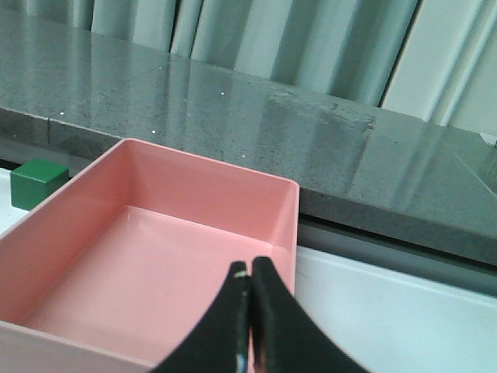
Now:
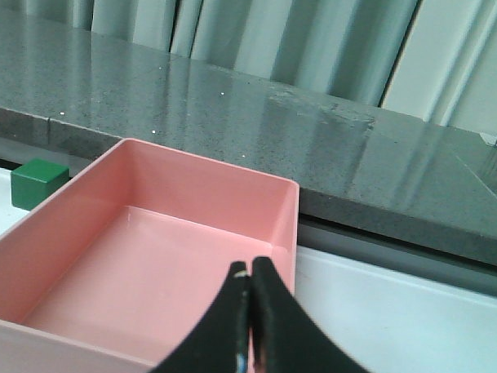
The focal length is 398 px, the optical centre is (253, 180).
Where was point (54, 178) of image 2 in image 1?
[54, 178]
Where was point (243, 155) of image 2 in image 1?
[243, 155]
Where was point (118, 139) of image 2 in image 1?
[118, 139]
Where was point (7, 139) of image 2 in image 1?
[7, 139]
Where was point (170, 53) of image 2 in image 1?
[171, 53]
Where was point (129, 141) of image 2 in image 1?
[129, 141]
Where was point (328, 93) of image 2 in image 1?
[328, 93]
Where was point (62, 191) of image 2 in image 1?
[61, 191]
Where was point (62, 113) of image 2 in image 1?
[62, 113]
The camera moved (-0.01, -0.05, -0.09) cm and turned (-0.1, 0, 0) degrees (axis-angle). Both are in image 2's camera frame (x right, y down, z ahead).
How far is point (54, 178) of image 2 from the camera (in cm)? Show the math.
Match in image 1: (54, 178)
Lens distortion: small
With the camera's turn undone = (54, 178) rotated by (0.1, 0, 0) degrees = (54, 177)
Disparity in y = 177 - 178 = -1 px, too small to triangulate
Estimated depth ≈ 51.3 cm
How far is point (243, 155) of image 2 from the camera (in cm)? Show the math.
Match in image 1: (243, 155)
Lens distortion: small
With the camera's turn undone = (243, 155) rotated by (0.1, 0, 0) degrees = (243, 154)
Disparity in y = 154 - 155 = -1 px, too small to triangulate
Estimated depth ≈ 59.4 cm
